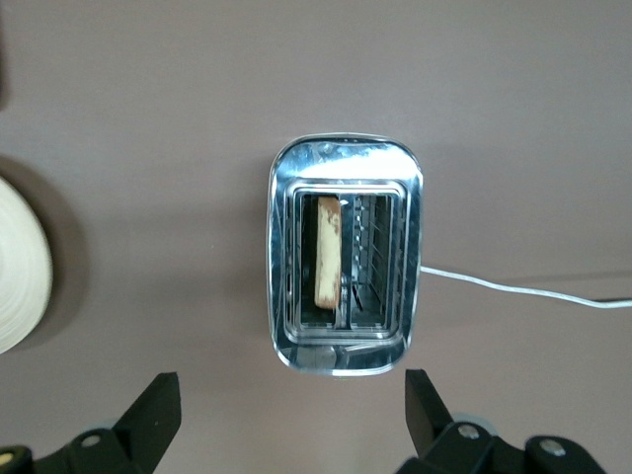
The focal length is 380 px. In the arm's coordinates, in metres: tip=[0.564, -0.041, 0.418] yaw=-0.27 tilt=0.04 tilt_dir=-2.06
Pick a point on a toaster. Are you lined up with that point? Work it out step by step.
Toaster: pixel (344, 267)
Spot straight below the gripper: (310, 236)
Error right in the picture ≈ 0.037 m
Error up in the picture ≈ -0.005 m
Picture right, in the arm's axes = (cos(yaw), sin(yaw)) = (cos(-0.27), sin(-0.27)) = (0.964, -0.267)
Picture up, in the arm's axes = (-sin(yaw), cos(yaw)) = (0.267, 0.964)
Move = error right × picture right + error up × picture up = 0.037 × (0.964, -0.267) + (-0.005) × (0.267, 0.964) = (0.034, -0.015) m
New position = tip + move = (0.564, -0.041) + (0.034, -0.015) = (0.598, -0.056) m
Distance to move = √(0.034² + (-0.015)²) = 0.037 m
Lined up (within 0.02 m)? 0.037 ≥ 0.02, so no
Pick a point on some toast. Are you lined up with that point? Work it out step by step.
Toast: pixel (330, 253)
Spot straight below the gripper: (310, 236)
Error right in the picture ≈ 0.022 m
Error up in the picture ≈ 0.014 m, ignoring height (the point only appears below the landing spot because of the viewpoint)
Picture right, in the arm's axes = (cos(yaw), sin(yaw)) = (cos(-0.27), sin(-0.27)) = (0.964, -0.267)
Picture up, in the arm's axes = (-sin(yaw), cos(yaw)) = (0.267, 0.964)
Move = error right × picture right + error up × picture up = 0.022 × (0.964, -0.267) + 0.014 × (0.267, 0.964) = (0.025, 0.008) m
New position = tip + move = (0.564, -0.041) + (0.025, 0.008) = (0.589, -0.033) m
Distance to move = √(0.025² + 0.008²) = 0.026 m
Lined up (within 0.02 m)? 0.026 ≥ 0.02, so no
